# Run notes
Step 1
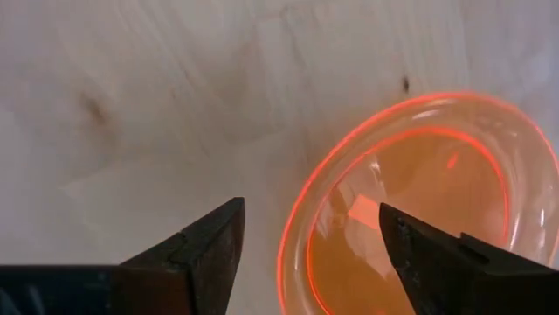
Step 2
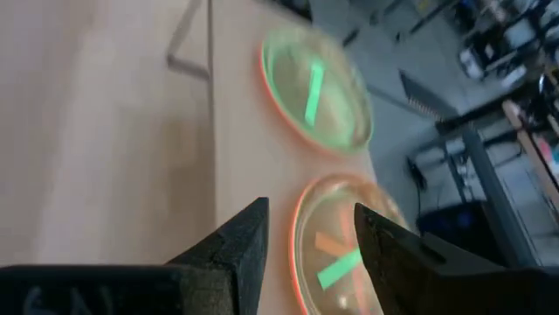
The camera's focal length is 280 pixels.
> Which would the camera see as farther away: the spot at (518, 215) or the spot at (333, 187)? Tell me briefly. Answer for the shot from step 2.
The spot at (518, 215), by depth.
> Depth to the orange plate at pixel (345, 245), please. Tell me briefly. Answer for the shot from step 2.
236 millimeters, roughly.
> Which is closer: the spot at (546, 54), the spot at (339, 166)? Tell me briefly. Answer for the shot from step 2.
The closer one is the spot at (339, 166).
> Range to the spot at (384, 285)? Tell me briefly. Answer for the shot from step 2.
It's about 79 millimeters away.
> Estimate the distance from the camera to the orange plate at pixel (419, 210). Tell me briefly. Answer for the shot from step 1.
Approximately 148 millimeters.
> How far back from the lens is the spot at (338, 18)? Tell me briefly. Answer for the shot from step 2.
Depth: 2724 millimeters.
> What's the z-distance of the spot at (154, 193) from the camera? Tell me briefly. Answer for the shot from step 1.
123 millimeters.
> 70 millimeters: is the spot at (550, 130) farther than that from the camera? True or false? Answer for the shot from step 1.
true
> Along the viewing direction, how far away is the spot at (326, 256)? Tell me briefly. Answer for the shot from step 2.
Depth: 219 millimeters.
